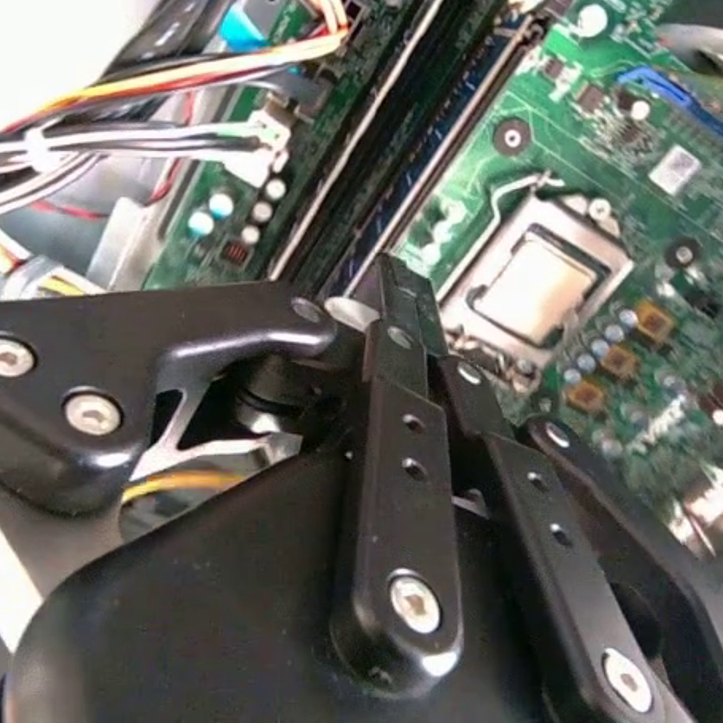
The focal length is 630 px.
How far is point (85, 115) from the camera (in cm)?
15.0
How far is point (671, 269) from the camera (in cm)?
22.0
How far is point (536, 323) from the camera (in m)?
0.226
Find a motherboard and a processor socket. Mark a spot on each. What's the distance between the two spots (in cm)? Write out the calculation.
Motherboard: at (620, 191), depth ≈ 20.7 cm
Processor socket: at (549, 269), depth ≈ 21.5 cm
Gap across the image ≈ 3.3 cm
Depth gap = 21.5 - 20.7 = 0.8 cm
Straight-line distance = √(gap across the image² + depth gap²) = √(3.3² + 0.8²) = 3.4 cm
